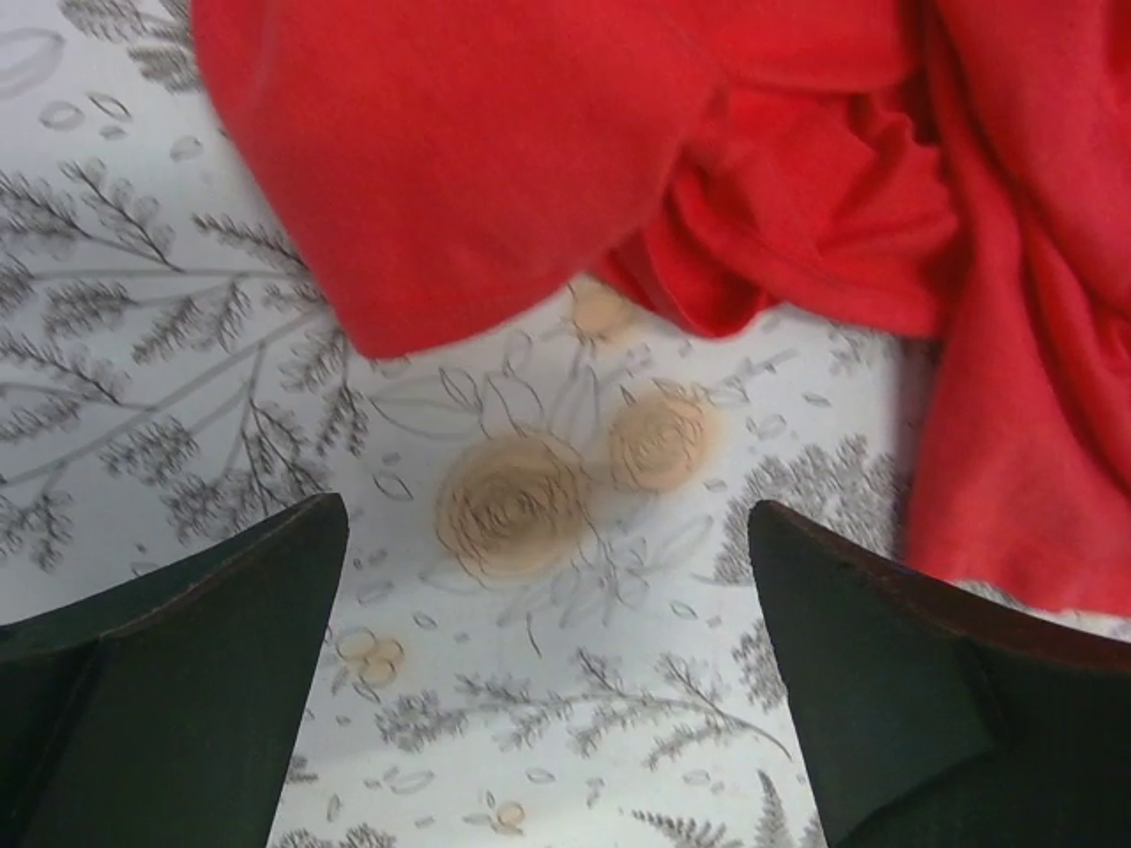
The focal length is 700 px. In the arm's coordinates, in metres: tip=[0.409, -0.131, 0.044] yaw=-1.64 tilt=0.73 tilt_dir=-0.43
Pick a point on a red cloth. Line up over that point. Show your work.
Red cloth: at (902, 166)
Where the gripper would land: (517, 483)
Offset right in the picture ≈ 0.089 m
Offset up in the picture ≈ 0.077 m
Picture right, in the arm's axes = (cos(yaw), sin(yaw)) = (cos(-1.64), sin(-1.64)) = (-0.069, -0.998)
Picture up, in the arm's axes = (-sin(yaw), cos(yaw)) = (0.998, -0.069)
Move = offset right * picture right + offset up * picture up = 0.089 * (-0.069, -0.998) + 0.077 * (0.998, -0.069) = (0.071, -0.094) m
New position = tip + move = (0.409, -0.131) + (0.071, -0.094) = (0.480, -0.225) m
Distance to move = sqrt(0.071^2 + (-0.094)^2) = 0.118 m
Lined up before moving (within 0.02 m)? 0.118 >= 0.02, so no
